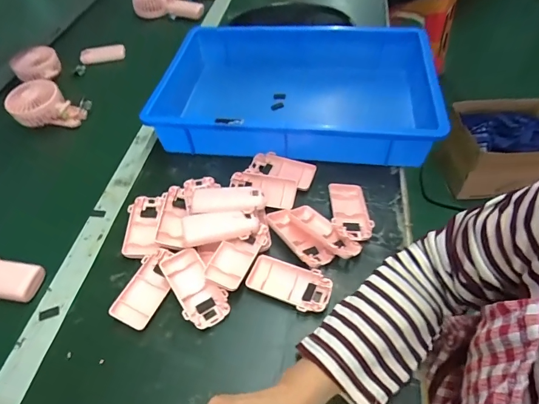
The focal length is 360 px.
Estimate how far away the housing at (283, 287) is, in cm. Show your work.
Opposite edges: (253, 265), (329, 300)
Physical size ≈ 10.0 cm
Apparent size = √((329 − 253)² + (300 − 265)²) = 84 px
Distance = focal length × physical size ÷ apparent size = 360 × 10.0 ÷ 84 = 42.9 cm
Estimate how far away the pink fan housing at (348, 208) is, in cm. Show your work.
Opposite edges: (351, 184), (352, 239)
Physical size ≈ 7.5 cm
Apparent size = √((352 − 351)² + (239 − 184)²) = 55 px
Distance = focal length × physical size ÷ apparent size = 360 × 7.5 ÷ 55 = 49.1 cm
